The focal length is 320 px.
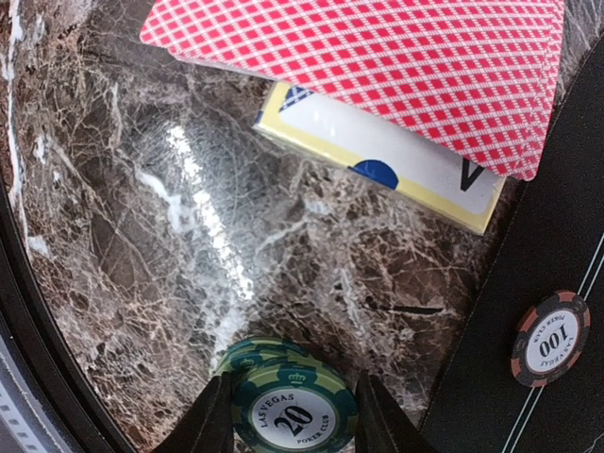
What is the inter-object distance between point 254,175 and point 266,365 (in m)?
0.056

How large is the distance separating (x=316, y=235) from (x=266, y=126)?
3.7 cm

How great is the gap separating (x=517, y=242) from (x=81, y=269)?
0.160 meters

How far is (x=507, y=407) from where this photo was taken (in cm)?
9.6

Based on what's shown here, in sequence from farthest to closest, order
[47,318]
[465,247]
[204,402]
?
[47,318] → [465,247] → [204,402]

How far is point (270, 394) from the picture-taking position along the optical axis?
0.255 feet

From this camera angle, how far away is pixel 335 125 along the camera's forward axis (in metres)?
0.074

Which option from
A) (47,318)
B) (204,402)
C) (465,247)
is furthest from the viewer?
(47,318)

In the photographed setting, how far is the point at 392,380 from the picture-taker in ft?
0.334

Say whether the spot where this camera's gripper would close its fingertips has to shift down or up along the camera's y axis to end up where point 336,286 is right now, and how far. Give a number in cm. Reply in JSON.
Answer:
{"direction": "up", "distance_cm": 3.3}

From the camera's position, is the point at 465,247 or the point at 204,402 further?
the point at 465,247

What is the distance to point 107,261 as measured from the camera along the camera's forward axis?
0.107 meters

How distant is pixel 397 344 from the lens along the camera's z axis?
0.100 meters

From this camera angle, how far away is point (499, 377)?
95mm

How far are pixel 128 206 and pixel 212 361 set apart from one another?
63mm

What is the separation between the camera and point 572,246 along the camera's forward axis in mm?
86

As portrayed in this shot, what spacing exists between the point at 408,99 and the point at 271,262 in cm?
6.4

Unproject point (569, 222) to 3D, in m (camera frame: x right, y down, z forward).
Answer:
(0.097, -0.002, 0.085)

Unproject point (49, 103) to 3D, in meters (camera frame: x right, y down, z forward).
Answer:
(-0.102, -0.052, 0.102)

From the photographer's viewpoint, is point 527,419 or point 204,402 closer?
point 204,402

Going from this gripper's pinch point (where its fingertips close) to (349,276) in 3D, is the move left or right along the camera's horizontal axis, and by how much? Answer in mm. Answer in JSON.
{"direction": "right", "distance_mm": 17}

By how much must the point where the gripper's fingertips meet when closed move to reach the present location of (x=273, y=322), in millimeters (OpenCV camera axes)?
(-7, -21, 10)

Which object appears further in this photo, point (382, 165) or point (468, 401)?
point (468, 401)

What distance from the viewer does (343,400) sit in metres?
0.076

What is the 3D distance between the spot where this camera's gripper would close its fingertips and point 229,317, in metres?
0.033

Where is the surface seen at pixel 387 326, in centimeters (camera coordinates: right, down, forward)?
(3.1, 3.2, 9.9)

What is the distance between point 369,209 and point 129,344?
0.103 meters
